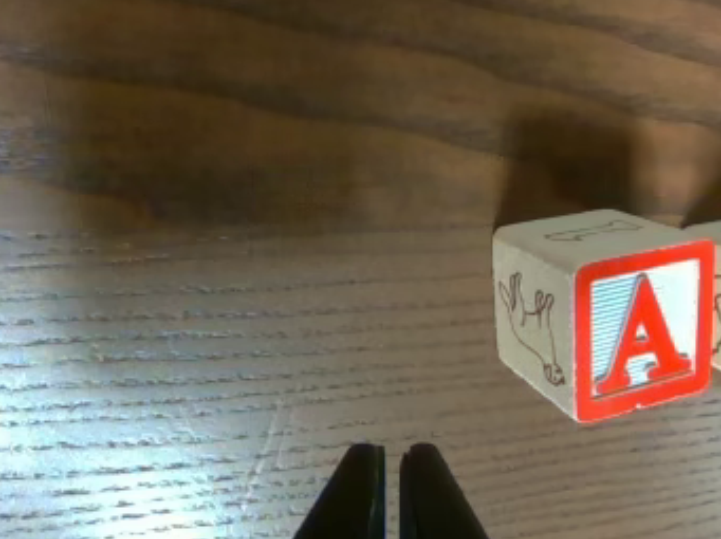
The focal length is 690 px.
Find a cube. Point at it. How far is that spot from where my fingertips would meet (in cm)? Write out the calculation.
Where the fingertips would meet: at (380, 480), depth ≈ 9.5 cm
Cube: at (601, 271), depth ≈ 11.5 cm
Forward = object depth − fingertip depth = 11.5 − 9.5 = 2.0 cm
Right of the fingertips ≈ 3.7 cm
Down from the fingertips ≈ -2.8 cm
Total distance = √(forward² + right² + down²) = √(2.0² + 3.7² + (-2.8)²) = 5.1 cm
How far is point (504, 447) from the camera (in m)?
0.154
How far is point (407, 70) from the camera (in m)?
0.127
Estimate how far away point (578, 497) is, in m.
0.165
